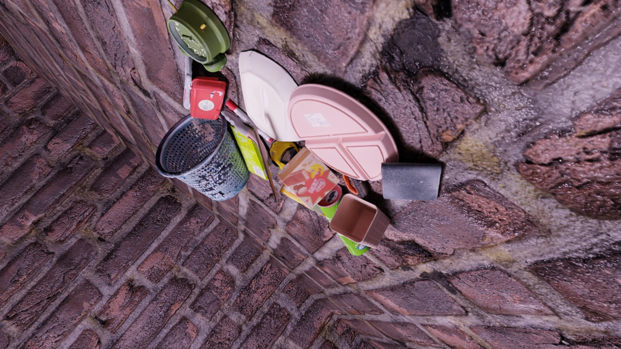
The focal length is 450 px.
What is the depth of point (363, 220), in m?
0.955
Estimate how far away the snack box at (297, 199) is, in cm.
113.8
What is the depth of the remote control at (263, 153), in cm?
125.8
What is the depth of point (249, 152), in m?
1.175
